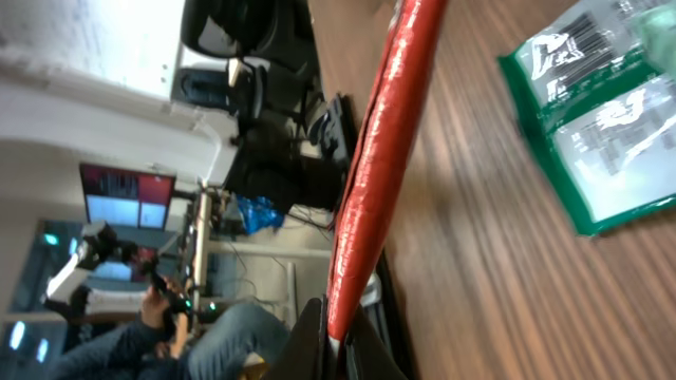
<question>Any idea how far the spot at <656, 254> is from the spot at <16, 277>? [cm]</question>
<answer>446.8 centimetres</answer>
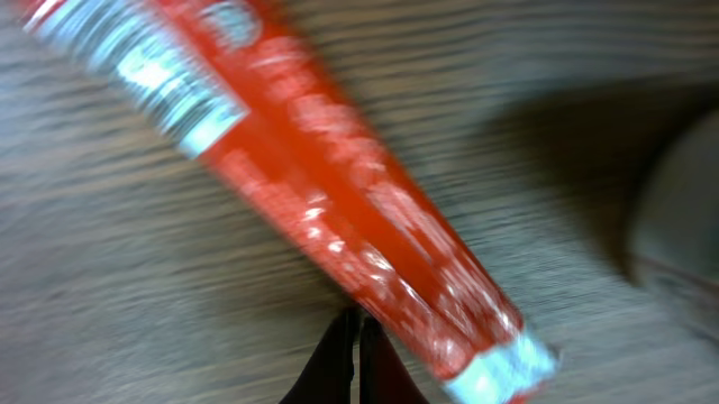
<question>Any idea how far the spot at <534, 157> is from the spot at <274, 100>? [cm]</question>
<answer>6.7 centimetres</answer>
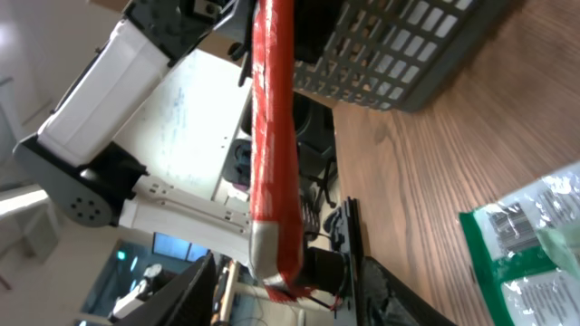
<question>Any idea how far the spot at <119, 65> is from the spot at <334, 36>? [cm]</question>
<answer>25.2 centimetres</answer>
